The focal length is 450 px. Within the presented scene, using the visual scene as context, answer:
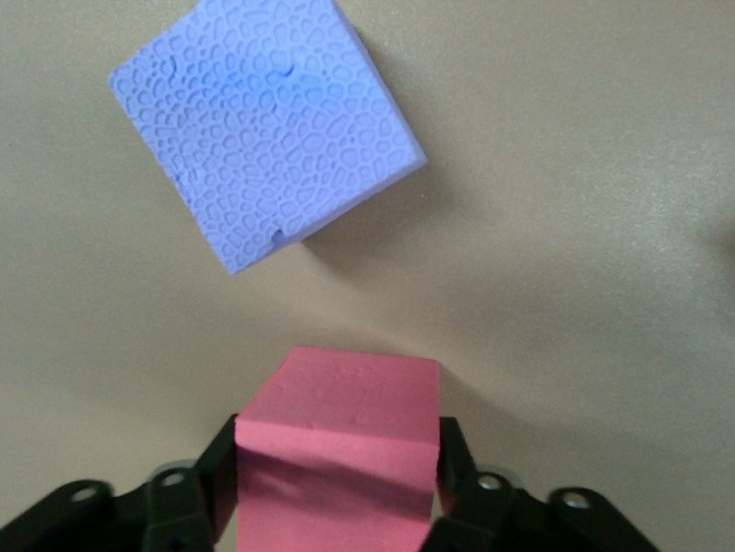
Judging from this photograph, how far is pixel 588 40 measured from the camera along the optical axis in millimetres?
147

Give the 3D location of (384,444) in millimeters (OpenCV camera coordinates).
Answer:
(4, 46, 125)

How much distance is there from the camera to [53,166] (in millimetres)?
182

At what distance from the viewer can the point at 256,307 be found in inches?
7.25

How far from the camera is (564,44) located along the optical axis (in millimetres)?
149

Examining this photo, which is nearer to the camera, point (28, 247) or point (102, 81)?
point (102, 81)

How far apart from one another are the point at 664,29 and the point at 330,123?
12.1 centimetres

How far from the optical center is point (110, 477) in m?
0.215

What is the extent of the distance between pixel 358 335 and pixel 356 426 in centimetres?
5.5

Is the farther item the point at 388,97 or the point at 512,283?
the point at 512,283

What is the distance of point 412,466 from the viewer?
12.6cm

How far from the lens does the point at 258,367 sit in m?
0.190

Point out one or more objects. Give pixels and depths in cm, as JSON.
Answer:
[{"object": "red block", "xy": [339, 442], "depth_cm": 12.7}]

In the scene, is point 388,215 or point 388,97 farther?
point 388,215

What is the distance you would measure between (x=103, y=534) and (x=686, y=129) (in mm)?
207

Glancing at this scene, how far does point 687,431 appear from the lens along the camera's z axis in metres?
0.173

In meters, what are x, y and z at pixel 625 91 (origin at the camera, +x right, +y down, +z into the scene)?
(0.086, -0.064, 0.149)

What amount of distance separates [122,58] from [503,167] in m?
0.150
